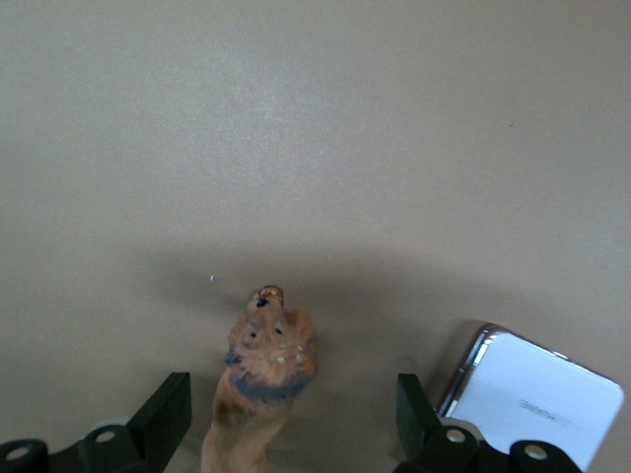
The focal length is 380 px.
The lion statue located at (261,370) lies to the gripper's left.
